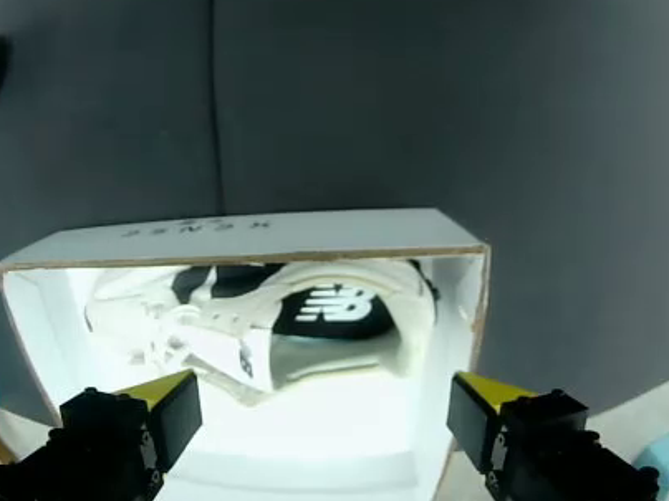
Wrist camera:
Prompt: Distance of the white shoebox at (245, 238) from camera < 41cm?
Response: Yes.

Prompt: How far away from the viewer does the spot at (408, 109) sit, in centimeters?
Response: Roughly 25.3cm from the viewpoint.

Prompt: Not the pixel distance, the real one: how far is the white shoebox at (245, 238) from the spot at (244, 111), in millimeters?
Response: About 111mm.

